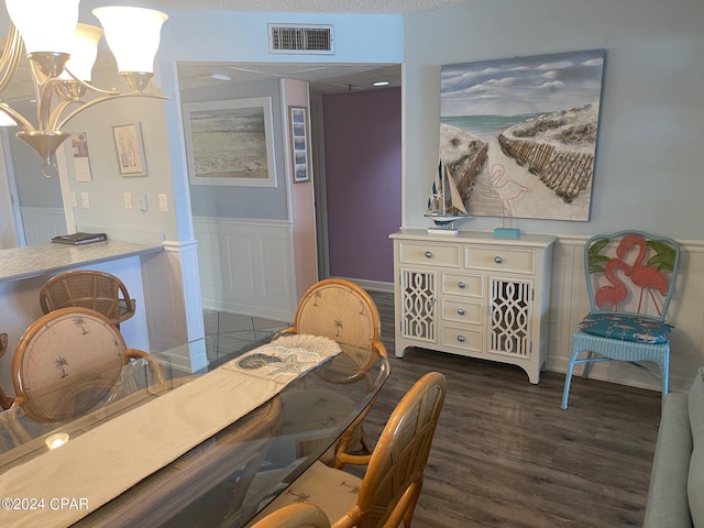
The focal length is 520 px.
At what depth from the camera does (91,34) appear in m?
1.73

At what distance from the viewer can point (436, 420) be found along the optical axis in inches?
57.2

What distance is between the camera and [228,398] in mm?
1696

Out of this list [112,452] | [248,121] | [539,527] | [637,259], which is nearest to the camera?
[112,452]

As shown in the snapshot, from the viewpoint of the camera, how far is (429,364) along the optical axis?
3.67 metres

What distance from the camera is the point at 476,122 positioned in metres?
3.45

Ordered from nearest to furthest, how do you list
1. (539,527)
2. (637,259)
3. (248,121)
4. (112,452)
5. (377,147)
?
(112,452), (539,527), (637,259), (248,121), (377,147)

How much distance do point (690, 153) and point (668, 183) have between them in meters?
0.19

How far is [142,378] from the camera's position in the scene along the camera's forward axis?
199 centimetres

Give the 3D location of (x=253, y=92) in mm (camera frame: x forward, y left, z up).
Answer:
(4422, 830, 1443)

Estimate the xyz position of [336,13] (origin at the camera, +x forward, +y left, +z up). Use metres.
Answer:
(3.44, 0.10, 1.64)

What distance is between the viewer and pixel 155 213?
3.55 metres

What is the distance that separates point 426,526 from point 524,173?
220cm

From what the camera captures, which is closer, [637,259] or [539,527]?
[539,527]

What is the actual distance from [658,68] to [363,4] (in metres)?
1.75

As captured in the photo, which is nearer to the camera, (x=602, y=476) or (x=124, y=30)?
(x=124, y=30)

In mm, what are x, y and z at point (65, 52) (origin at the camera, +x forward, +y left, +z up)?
(1353, 739, 546)

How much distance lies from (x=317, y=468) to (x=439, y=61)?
2850 mm

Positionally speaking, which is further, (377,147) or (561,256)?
(377,147)

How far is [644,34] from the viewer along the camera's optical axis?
291cm

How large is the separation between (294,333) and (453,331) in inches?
57.3

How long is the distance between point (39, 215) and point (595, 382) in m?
5.89

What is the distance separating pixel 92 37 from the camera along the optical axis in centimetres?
174
